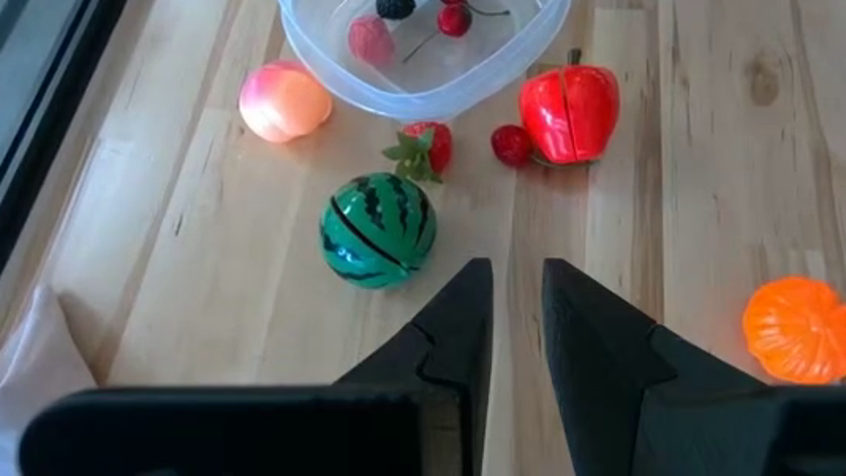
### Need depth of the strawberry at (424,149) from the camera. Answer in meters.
Approximately 0.300m.

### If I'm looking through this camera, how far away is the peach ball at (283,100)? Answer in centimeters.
Approximately 30.6cm.

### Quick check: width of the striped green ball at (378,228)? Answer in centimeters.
Approximately 5.8cm.

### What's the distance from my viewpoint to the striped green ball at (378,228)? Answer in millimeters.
Approximately 250mm.

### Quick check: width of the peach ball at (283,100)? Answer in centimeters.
Approximately 4.9cm.

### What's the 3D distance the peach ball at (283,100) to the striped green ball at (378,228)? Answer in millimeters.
Approximately 114mm.

